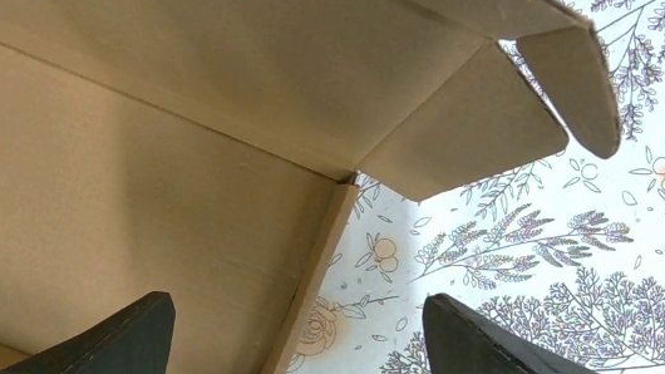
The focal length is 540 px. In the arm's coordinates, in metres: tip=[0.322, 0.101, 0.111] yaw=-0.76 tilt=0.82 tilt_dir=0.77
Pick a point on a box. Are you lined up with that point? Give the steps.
Box: at (129, 96)
Going straight down, the gripper lands at: (289, 266)
Error right in the image ≈ -0.072 m
Error up in the image ≈ 0.079 m
Image right, in the arm's axes = (cos(yaw), sin(yaw)) = (cos(-0.76), sin(-0.76)) = (0.725, -0.689)
Image up, in the arm's axes = (-sin(yaw), cos(yaw)) = (0.689, 0.725)
Move = error right * image right + error up * image up = -0.072 * (0.725, -0.689) + 0.079 * (0.689, 0.725) = (0.002, 0.107) m
Goal = tip + move = (0.322, 0.101) + (0.002, 0.107) = (0.324, 0.208) m
Length of the move = sqrt(0.002^2 + 0.107^2) = 0.107 m
Lined up (within 0.02 m)? 0.107 >= 0.02, so no
